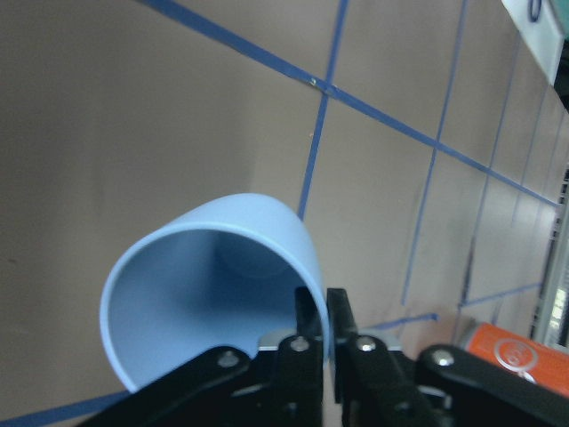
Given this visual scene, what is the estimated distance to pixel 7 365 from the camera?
24.1cm

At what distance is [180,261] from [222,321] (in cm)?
3.7

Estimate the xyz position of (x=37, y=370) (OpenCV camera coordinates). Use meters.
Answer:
(-0.150, 0.095, 0.245)

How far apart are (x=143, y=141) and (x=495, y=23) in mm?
554

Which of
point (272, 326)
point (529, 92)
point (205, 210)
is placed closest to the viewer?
point (205, 210)

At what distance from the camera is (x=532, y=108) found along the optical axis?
2.476 ft

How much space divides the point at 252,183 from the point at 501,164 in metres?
0.55

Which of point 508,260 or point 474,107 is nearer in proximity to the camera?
point 474,107

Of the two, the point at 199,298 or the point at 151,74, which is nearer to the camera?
the point at 199,298

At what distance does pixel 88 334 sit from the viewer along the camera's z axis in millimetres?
254

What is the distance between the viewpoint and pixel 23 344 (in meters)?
0.24

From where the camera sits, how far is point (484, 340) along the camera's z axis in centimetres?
70.3

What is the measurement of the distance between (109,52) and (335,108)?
19.2 cm

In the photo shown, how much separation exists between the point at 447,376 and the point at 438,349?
1.0 cm

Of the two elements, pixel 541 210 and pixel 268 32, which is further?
pixel 541 210

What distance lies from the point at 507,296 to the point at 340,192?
64.1 cm

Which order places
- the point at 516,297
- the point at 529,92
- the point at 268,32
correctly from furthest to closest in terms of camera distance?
the point at 516,297
the point at 529,92
the point at 268,32

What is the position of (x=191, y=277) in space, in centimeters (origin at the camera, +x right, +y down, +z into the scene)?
(-5.0, 3.3, 21.1)

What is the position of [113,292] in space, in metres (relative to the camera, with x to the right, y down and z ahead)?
(-0.064, 0.029, 0.151)

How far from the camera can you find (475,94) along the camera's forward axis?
1.892ft

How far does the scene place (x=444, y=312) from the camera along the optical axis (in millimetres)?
644

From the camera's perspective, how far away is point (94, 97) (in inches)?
9.57

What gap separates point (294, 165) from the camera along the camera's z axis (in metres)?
0.34
